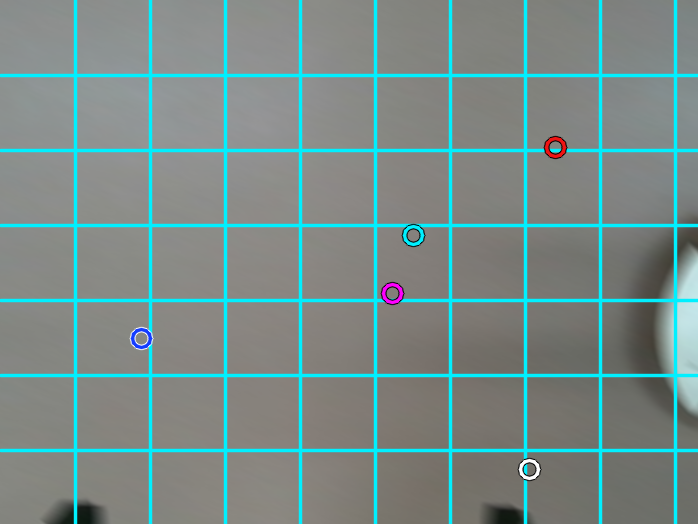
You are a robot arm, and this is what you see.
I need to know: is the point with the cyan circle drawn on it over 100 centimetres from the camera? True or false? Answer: false
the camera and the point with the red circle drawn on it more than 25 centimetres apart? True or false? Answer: true
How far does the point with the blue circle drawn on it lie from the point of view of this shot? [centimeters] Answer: approximately 61.0 centimetres
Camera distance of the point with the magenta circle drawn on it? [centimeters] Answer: approximately 59.4 centimetres
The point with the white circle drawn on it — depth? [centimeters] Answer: approximately 61.4 centimetres
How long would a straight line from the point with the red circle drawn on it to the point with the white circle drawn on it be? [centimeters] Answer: approximately 29.7 centimetres
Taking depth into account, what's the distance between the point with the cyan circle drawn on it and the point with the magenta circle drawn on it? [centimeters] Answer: approximately 5.5 centimetres
